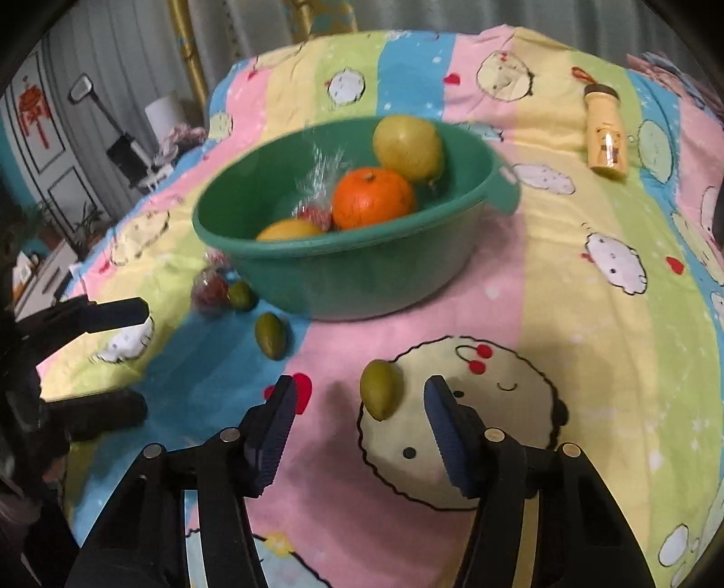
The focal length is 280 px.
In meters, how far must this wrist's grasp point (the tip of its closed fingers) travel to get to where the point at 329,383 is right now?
0.02

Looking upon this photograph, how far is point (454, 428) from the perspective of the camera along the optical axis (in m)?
0.08

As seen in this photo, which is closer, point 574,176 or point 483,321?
point 483,321

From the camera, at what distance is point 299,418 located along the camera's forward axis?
135mm

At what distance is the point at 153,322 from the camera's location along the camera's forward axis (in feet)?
0.67

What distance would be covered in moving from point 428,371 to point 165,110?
130.5 centimetres

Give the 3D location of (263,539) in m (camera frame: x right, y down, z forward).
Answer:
(-0.046, 0.109, 0.092)

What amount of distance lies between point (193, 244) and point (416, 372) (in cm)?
27.7

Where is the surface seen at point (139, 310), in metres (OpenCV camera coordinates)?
(-0.147, 0.001, 0.144)

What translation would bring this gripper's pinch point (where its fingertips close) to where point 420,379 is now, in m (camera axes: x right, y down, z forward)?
(0.030, 0.000, 0.008)

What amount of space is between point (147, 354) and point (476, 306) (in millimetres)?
253

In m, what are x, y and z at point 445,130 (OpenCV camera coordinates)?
(0.068, -0.142, 0.180)

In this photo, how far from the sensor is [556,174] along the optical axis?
9.53 inches

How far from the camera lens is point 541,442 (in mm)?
102

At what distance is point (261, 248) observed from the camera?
4.18 inches

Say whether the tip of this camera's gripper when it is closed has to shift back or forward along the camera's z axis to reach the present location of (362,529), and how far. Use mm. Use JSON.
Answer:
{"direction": "back", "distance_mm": 35}

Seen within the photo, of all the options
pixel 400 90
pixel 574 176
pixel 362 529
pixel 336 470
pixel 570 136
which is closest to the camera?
pixel 362 529

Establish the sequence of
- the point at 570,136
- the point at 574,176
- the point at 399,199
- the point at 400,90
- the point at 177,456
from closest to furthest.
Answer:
1. the point at 177,456
2. the point at 399,199
3. the point at 574,176
4. the point at 570,136
5. the point at 400,90

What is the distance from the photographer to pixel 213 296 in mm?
179

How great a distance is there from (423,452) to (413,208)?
157 mm

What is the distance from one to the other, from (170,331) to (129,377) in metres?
0.06

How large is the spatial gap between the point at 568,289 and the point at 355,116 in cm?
44.7

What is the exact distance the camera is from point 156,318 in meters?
0.21

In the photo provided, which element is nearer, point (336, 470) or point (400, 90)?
point (336, 470)

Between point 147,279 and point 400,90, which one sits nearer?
point 147,279

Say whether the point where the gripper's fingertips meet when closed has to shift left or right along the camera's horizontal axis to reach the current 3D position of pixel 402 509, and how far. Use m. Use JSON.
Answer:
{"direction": "right", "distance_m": 0.018}

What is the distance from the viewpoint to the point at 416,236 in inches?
4.24
